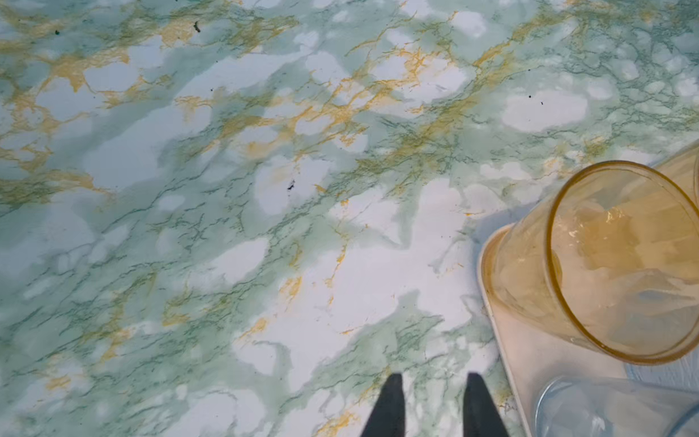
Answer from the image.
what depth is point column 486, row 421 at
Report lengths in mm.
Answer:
~76 mm.
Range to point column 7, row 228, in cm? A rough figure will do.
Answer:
~32 cm.
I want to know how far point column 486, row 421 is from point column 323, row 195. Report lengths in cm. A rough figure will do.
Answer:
~25 cm.
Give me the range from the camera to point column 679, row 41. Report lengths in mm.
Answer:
~314 mm.
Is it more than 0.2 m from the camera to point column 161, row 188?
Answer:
Yes.
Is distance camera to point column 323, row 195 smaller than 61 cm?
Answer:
Yes.
